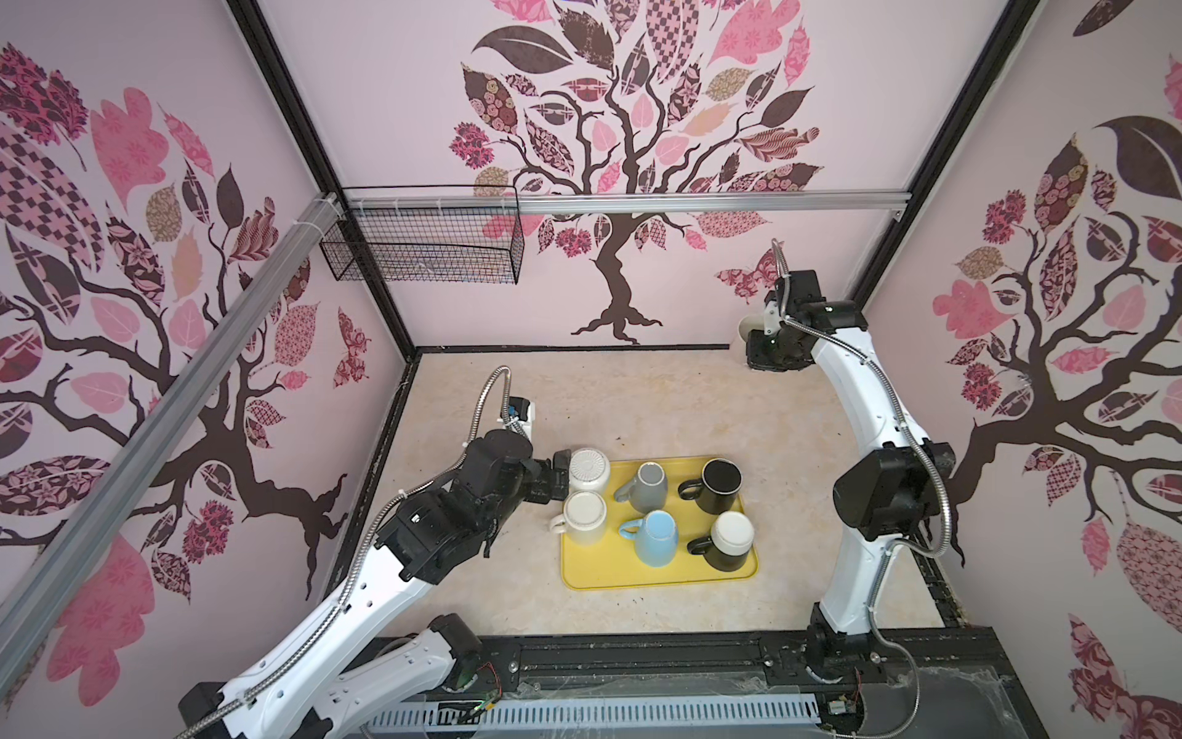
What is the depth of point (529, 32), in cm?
73.2
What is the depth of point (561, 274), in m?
1.088
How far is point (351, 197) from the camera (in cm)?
93.1
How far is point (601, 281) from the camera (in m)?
1.144
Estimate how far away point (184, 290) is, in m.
0.598
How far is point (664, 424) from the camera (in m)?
1.085
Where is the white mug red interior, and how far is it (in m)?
(583, 512), 0.851 m
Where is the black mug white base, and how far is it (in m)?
(727, 547), 0.797 m
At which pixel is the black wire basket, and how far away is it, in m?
(407, 228), 0.960 m
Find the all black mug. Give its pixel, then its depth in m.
(716, 490), 0.861 m
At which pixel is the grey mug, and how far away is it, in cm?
(647, 493), 86.8 cm
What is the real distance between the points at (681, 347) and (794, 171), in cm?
49.9
